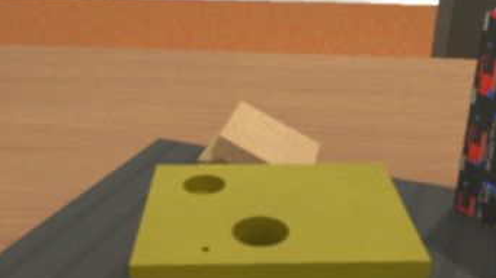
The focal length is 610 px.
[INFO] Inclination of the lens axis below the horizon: 23°
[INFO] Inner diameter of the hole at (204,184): 29 mm
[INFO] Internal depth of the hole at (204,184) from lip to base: 11 mm
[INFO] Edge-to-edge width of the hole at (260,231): 33 mm
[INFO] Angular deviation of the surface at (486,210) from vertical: 0°
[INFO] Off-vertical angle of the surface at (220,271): 1°
